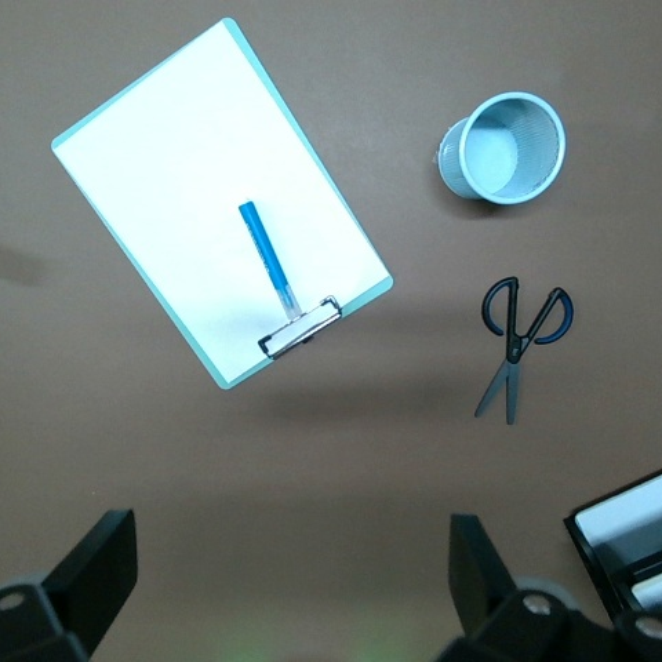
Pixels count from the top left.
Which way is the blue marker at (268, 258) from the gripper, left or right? left
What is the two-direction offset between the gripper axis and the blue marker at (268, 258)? The gripper should go 5.1 cm left and 9.1 cm up.
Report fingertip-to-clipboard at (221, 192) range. The gap is 44.3 cm.
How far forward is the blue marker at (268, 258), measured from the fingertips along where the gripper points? About 39.4 cm along the axis.
